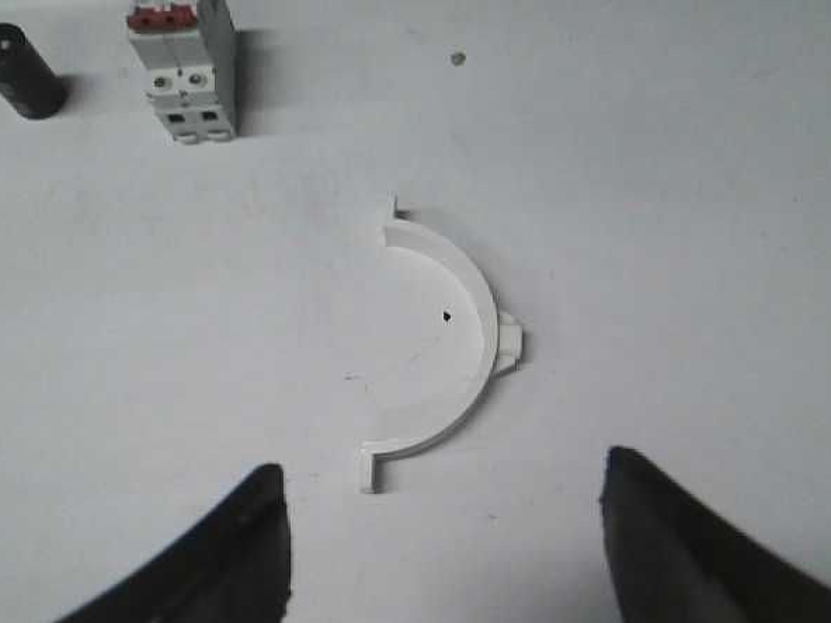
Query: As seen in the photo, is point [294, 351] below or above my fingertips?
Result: In the photo, point [294, 351] is above the fingertips.
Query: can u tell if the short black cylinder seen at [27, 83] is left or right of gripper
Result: My answer: left.
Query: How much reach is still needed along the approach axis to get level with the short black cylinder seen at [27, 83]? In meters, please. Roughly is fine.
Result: 0.30 meters more.
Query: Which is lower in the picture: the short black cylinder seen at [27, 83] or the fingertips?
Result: The fingertips are lower in the picture.
